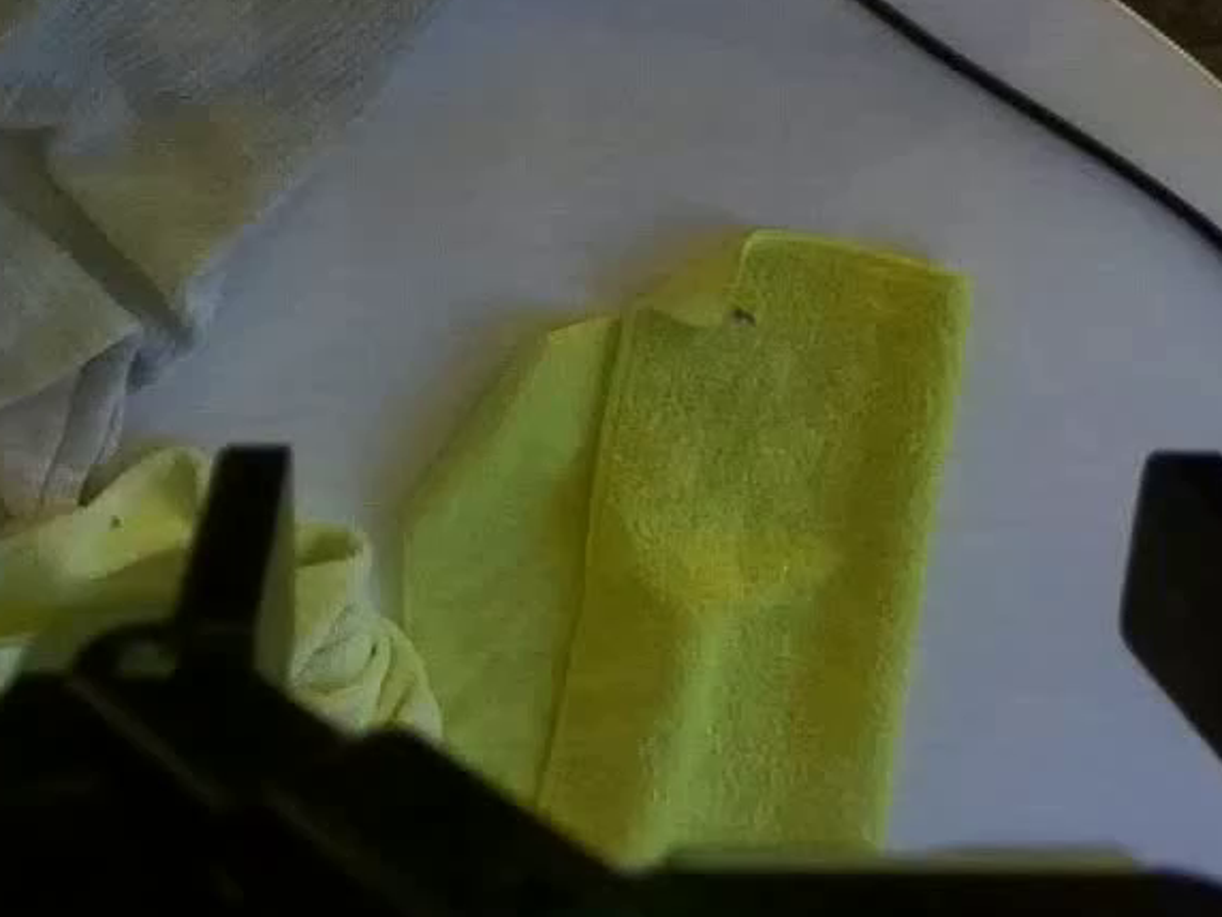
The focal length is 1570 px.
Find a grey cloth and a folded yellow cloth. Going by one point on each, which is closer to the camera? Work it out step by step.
Grey cloth: at (137, 1), depth ≈ 54.7 cm
Folded yellow cloth: at (780, 618), depth ≈ 63.8 cm
Comparison: 54.7 < 63.8
Answer: grey cloth
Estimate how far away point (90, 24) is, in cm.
54.7
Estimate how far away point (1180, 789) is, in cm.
68.5
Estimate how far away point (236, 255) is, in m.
0.58
